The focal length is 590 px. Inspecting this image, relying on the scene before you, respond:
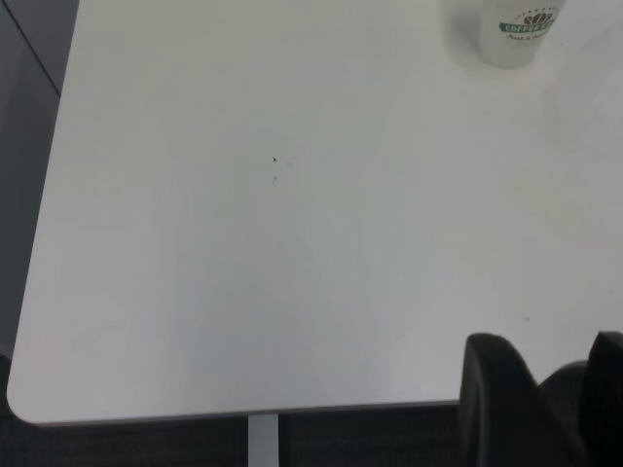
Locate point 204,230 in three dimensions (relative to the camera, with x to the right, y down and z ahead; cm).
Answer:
(-9.8, -0.9, 51.5)

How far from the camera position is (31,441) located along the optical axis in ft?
3.97

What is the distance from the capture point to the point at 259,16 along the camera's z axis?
0.63 m

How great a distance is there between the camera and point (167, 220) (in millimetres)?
520

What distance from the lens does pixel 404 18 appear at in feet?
2.05

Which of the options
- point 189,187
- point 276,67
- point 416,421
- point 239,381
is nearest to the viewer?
point 239,381

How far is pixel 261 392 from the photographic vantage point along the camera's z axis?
45.0 cm

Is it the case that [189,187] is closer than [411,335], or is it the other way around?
[411,335]

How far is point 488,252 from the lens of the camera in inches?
19.66

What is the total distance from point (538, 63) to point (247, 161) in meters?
0.30

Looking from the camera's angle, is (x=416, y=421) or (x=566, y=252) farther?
(x=416, y=421)

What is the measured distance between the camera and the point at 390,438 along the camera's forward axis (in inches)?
46.17

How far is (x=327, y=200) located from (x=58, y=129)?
0.872 feet

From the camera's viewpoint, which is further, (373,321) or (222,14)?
(222,14)

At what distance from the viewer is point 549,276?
48.8 centimetres

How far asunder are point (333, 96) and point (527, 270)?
0.24 m

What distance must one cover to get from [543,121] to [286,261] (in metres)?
0.28

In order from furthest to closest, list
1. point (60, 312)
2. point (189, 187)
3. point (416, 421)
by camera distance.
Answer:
1. point (416, 421)
2. point (189, 187)
3. point (60, 312)

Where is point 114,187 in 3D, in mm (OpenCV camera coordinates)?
(-182, -48, 537)

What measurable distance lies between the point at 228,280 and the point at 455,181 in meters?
0.22

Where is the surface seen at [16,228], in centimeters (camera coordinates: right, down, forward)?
(-35.8, -1.5, 71.5)

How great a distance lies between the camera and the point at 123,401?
449 millimetres

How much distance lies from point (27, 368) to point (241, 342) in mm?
164
